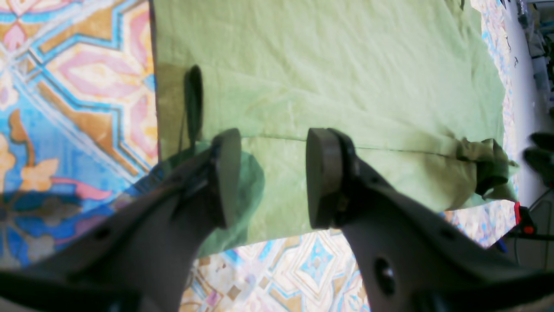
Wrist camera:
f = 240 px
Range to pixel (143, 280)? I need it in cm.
6.1 cm
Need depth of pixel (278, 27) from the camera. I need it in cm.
18.3 cm
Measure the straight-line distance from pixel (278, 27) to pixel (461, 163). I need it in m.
0.339 m
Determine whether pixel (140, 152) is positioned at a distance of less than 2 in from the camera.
no
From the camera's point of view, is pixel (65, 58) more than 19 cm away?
no
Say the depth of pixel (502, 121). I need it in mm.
523 mm
